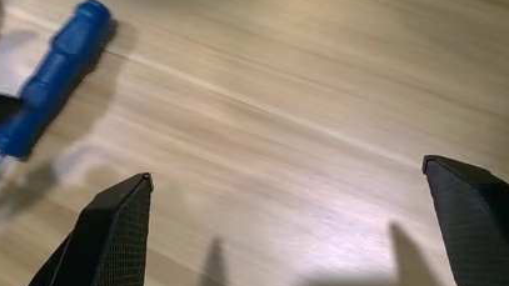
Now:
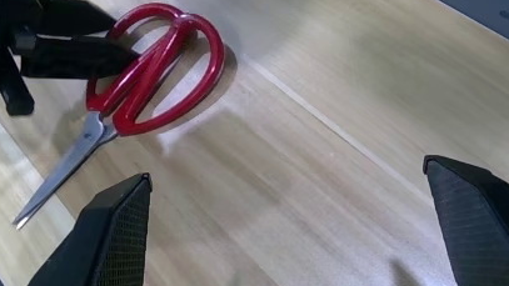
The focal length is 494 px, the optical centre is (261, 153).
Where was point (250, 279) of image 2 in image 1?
[64, 221]
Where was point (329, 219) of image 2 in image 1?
[126, 136]
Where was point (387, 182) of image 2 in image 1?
[171, 82]
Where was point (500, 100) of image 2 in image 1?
out of view
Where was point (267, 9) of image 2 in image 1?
out of view
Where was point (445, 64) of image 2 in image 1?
out of view
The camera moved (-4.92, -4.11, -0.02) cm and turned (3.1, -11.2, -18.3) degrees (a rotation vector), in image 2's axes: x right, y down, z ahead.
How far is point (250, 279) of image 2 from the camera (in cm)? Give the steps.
In image 1: (64, 221)
Lens distortion: small
Corrected for the turn = (64, 221) rotated by (-3.1, 11.2, 18.3) degrees = (152, 196)
Parallax in x = 152 - 250 = -98 px
Pixels from centre = 152 - 261 = -109 px
Depth = (focal length × move right - pixels from centre × move ahead) / parallax = (494 × (-4.92) - (-109) × (-0.02)) / (-98) = (-2430.48 - 2.18) / (-98) = -2432.66 / (-98) = 24.8 cm
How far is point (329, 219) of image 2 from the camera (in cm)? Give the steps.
In image 1: (126, 136)
Lens distortion: small
Corrected for the turn = (126, 136) rotated by (-3.1, 11.2, 18.3) degrees = (232, 137)
Parallax in x = 232 - 329 = -97 px
Pixels from centre = 232 - 261 = -29 px
Depth = (focal length × move right - pixels from centre × move ahead) / parallax = (494 × (-4.92) - (-29) × (-0.02)) / (-97) = (-2430.48 - 0.58) / (-97) = -2431.06 / (-97) = 25.1 cm
